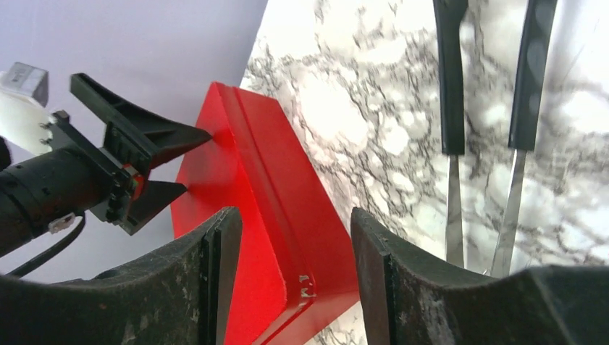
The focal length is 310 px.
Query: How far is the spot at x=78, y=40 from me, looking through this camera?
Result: 39.3 centimeters
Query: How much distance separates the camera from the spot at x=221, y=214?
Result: 13.2 centimeters
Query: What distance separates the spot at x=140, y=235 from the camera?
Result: 57.1 centimeters
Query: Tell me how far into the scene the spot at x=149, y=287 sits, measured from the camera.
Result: 6.3 centimeters
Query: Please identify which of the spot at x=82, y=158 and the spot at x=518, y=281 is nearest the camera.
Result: The spot at x=518, y=281
